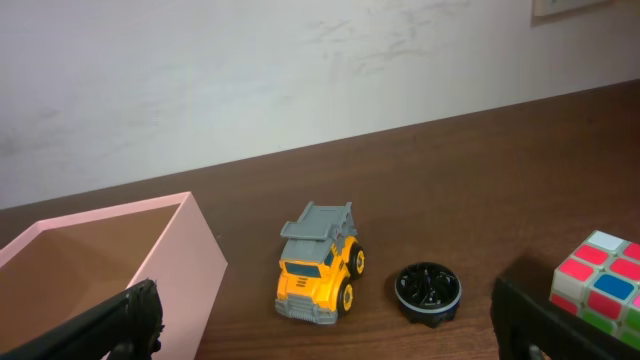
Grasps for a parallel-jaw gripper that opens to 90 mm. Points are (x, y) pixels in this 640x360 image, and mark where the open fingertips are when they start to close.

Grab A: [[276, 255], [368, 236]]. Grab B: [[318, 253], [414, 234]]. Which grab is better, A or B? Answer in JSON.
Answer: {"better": "A", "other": "finger_hits_object"}

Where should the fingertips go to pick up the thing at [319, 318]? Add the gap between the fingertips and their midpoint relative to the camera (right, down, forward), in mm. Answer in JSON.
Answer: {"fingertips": [[278, 248], [365, 245]], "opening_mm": 86, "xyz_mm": [3, 64, 306]}

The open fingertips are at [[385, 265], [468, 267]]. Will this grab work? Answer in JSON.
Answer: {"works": false, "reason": "slips"}

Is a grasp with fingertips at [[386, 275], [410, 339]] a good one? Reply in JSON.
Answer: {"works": false, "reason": "slips"}

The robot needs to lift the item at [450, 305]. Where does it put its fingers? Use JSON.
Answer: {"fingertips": [[383, 297], [475, 298]]}

